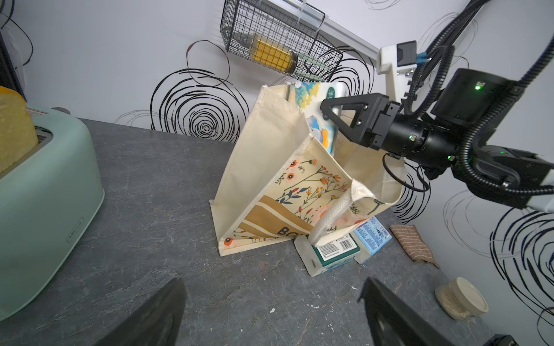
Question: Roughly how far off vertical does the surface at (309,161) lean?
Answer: About 7 degrees.

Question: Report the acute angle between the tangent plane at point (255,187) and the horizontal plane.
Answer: About 81 degrees.

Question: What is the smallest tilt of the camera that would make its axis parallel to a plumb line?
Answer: About 55 degrees.

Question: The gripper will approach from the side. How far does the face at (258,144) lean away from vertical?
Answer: About 6 degrees.

